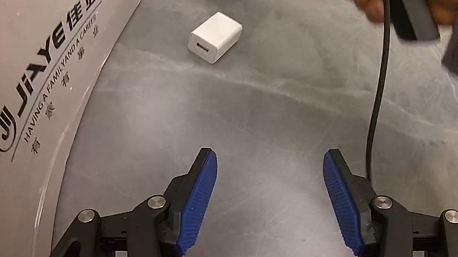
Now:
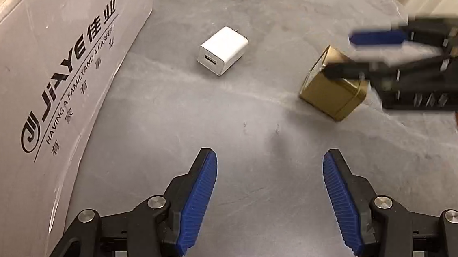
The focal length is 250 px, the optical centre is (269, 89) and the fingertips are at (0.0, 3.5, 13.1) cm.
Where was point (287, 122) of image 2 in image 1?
[286, 111]
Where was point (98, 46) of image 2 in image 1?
[79, 35]
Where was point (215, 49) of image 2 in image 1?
[207, 35]
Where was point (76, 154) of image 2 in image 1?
[60, 152]
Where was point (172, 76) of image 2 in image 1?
[163, 66]
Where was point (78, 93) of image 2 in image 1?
[59, 86]
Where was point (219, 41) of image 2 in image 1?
[211, 28]
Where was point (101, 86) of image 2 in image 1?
[86, 79]
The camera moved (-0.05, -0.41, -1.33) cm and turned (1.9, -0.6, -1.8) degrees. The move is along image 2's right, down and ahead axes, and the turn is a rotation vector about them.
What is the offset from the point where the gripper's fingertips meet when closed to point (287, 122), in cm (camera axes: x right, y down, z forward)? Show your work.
Same point in image 1: (286, 111)
Lens distortion: small
Corrected for the turn = (286, 111) rotated by (-1.9, 0.6, 1.8) degrees = (288, 120)
Disparity in y = 120 - 122 = -2 px, too small to triangulate
Depth ~ 22.5 cm
Right of the camera = (x - centre x) * depth / focal length = (287 - 269) * 22.5 / 250 = 1.6 cm
Down from the camera = (y - centre y) * depth / focal length = (122 - 89) * 22.5 / 250 = 3.0 cm
From the fingertips = (right, down, depth) - fingertips = (1.6, 3.0, 22.5) - (0.0, 3.5, 13.1) = (1.6, -0.5, 9.4) cm
Between the fingers? no
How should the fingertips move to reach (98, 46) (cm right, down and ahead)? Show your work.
Same point in image 1: (79, 35)
Lens distortion: too large to triangulate
Depth ~ 12.4 cm
Right of the camera ~ -10.4 cm
Down from the camera ~ -2.6 cm
From the fingertips = (right, down, depth) - fingertips = (-10.4, -2.6, 12.4) - (0.0, 3.5, 13.1) = (-10.4, -6.1, -0.7) cm
Between the fingers? no
